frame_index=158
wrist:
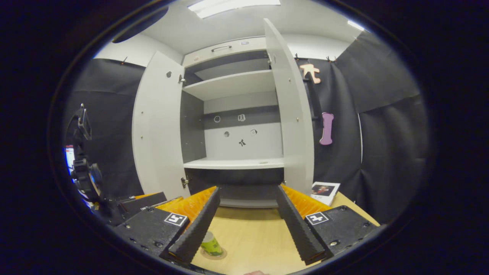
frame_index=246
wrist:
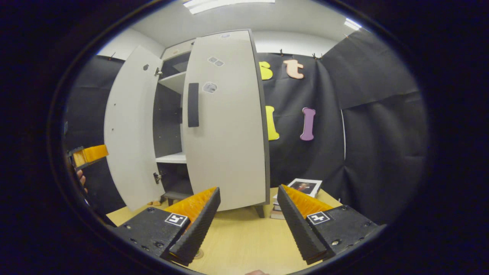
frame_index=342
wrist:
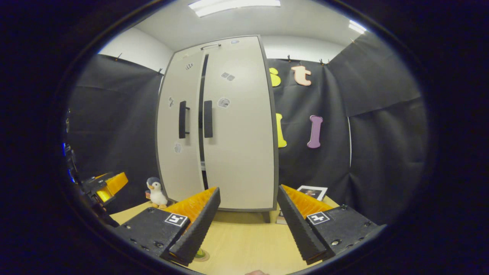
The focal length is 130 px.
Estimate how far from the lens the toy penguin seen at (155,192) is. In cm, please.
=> 58.7
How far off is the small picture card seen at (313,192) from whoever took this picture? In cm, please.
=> 52.8
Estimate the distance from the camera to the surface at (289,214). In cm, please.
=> 9.2
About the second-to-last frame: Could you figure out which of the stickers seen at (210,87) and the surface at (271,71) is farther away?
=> surface at (271,71)
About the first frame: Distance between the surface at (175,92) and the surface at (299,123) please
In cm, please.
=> 55.8
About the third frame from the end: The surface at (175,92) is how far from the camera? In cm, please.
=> 47.9
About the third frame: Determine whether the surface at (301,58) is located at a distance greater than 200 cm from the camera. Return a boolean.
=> false
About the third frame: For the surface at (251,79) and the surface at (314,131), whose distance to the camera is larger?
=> surface at (314,131)
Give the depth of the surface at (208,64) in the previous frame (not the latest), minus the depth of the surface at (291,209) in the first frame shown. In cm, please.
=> 24.2
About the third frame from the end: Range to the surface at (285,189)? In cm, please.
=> 13.3
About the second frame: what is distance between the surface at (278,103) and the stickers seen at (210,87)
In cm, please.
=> 65.6
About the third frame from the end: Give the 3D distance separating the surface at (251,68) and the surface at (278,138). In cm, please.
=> 51.9
